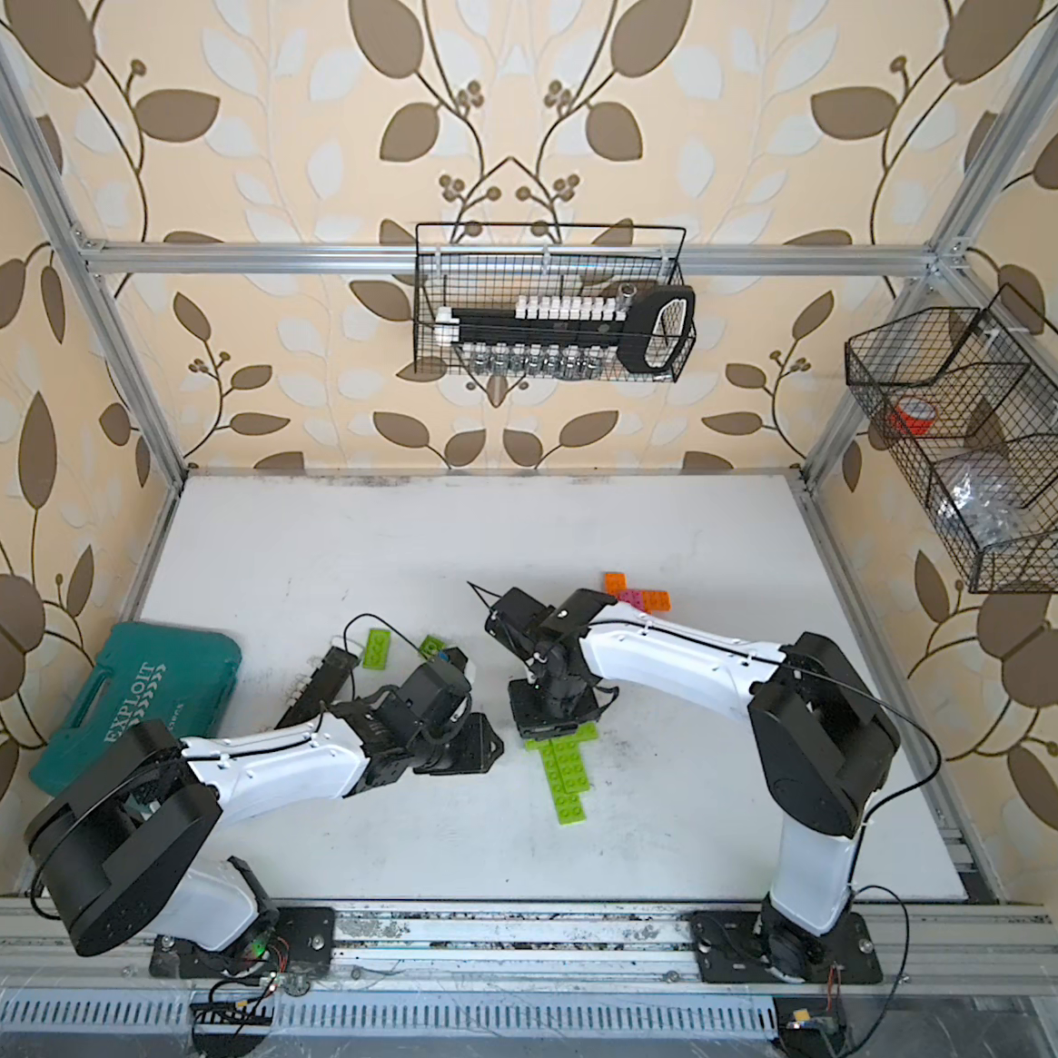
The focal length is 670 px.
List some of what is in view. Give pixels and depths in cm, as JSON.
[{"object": "aluminium front rail", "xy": [380, 950], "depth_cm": 76.6}]
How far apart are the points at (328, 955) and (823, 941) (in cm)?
51.0
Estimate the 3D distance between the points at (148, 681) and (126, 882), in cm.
52.8
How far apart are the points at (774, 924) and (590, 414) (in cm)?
78.8
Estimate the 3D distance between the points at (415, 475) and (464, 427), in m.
0.126
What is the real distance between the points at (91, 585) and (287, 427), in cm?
41.1
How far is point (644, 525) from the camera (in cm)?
114.5
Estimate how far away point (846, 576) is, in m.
1.140
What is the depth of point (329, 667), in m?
0.971
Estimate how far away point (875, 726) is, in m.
0.512
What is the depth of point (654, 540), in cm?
113.6
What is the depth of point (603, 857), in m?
0.822
